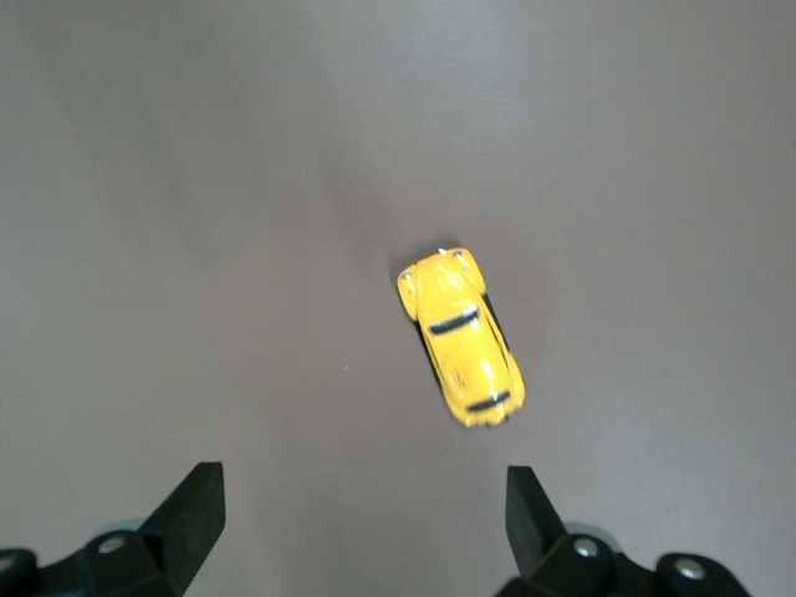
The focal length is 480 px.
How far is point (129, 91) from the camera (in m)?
0.29
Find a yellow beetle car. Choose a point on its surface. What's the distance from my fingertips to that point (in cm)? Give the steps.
Where the fingertips would meet: pixel (369, 475), depth ≈ 16.4 cm
Yellow beetle car: pixel (440, 289), depth ≈ 25.8 cm
Forward = object depth − fingertip depth = 25.8 − 16.4 = 9.4 cm
Right of the fingertips ≈ 3.2 cm
Down from the fingertips ≈ -6.6 cm
Total distance = √(forward² + right² + down²) = √(9.4² + 3.2² + (-6.6)²) = 11.9 cm
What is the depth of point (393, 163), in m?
0.28
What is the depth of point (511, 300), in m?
0.29
